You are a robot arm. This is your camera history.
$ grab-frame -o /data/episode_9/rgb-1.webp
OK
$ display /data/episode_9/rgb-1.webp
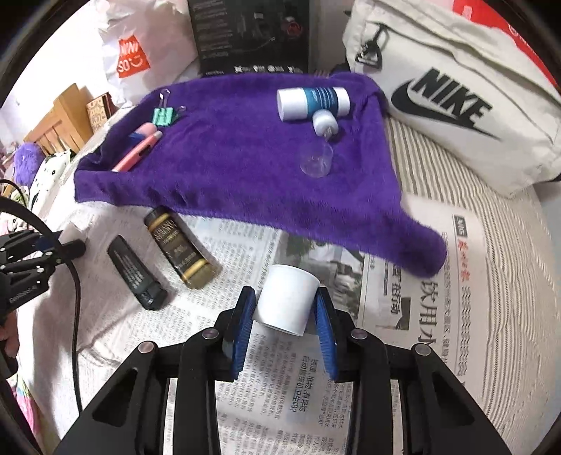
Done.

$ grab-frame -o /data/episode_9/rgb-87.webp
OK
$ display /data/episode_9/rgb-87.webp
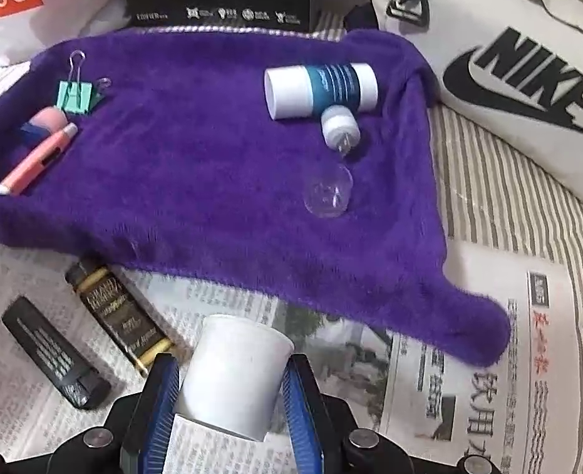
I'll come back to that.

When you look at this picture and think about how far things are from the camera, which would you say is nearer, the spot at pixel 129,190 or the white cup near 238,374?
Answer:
the white cup near 238,374
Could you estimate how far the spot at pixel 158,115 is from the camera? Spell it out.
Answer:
twenty-seven centimetres
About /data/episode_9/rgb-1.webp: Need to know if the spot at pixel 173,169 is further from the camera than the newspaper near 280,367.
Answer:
yes
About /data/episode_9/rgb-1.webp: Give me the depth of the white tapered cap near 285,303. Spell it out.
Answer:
ten centimetres
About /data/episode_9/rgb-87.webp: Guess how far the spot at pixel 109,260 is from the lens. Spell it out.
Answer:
nineteen centimetres
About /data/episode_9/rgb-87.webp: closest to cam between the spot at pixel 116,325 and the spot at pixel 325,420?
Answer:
the spot at pixel 325,420
